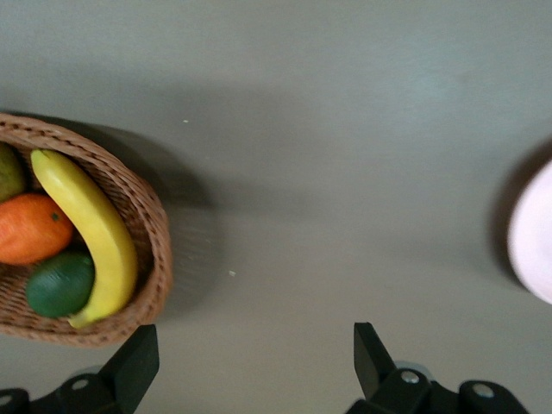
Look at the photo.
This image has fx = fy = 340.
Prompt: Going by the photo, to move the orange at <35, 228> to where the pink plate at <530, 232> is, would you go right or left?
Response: Right

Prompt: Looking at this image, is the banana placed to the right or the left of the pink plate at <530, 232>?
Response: Left

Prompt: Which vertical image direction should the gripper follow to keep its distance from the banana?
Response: Down

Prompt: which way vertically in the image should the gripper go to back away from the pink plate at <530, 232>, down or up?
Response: Down

